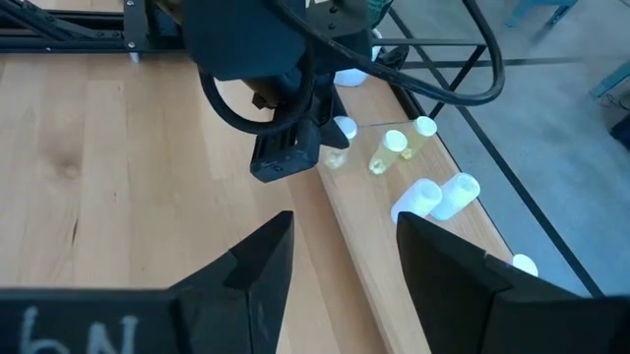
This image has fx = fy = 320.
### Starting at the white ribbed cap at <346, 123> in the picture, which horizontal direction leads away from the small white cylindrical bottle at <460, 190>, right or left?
left

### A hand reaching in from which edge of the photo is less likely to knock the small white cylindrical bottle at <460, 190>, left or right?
left

